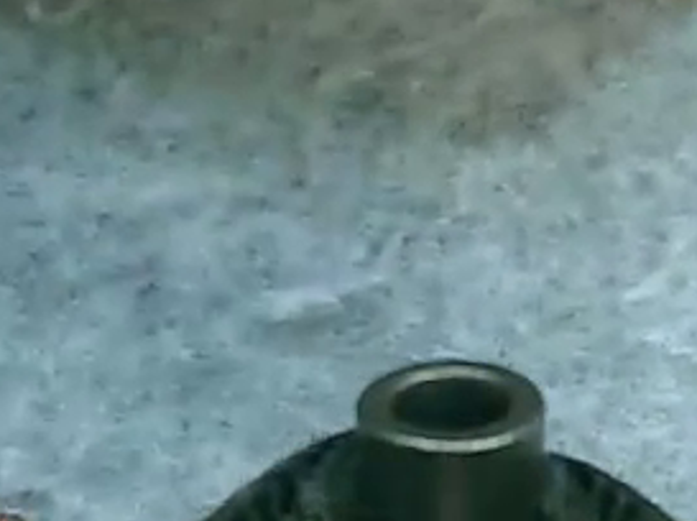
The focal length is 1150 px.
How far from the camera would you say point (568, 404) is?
0.556 feet

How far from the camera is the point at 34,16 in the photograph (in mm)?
190

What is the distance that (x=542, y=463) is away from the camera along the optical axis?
115mm

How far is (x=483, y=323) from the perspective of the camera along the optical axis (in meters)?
0.173

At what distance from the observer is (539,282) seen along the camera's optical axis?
17.2 centimetres

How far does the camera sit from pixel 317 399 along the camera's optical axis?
177 mm

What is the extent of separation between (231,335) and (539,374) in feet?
0.156

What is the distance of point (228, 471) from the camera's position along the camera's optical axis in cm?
17.8

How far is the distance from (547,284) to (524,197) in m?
0.014

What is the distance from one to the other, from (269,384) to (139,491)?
0.025 meters

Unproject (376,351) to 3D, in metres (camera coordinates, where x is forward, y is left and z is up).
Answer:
(0.176, -0.004, -0.014)

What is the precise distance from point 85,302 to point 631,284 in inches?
3.29

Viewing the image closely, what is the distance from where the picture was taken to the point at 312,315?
17.8 centimetres

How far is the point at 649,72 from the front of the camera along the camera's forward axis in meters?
0.171

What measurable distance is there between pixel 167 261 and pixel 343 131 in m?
0.034

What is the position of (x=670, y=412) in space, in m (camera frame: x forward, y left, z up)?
(0.166, -0.048, -0.023)

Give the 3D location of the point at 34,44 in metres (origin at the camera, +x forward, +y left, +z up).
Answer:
(0.190, 0.048, 0.034)
